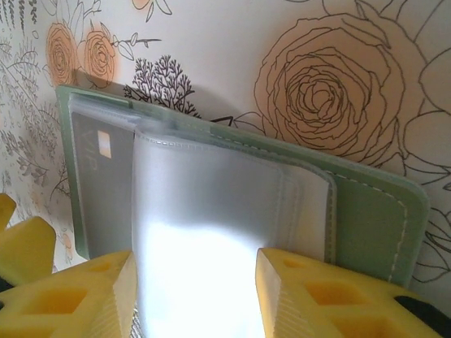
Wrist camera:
**Question:** Taking min over x of the image's centre point and the dark credit card near 101,184, which would be picked, the centre or the object?
**Answer:** The object.

**Question:** Were the dark credit card near 101,184 moved across to the gripper's other side, would it appear right of the gripper in the image?
**Answer:** Yes.

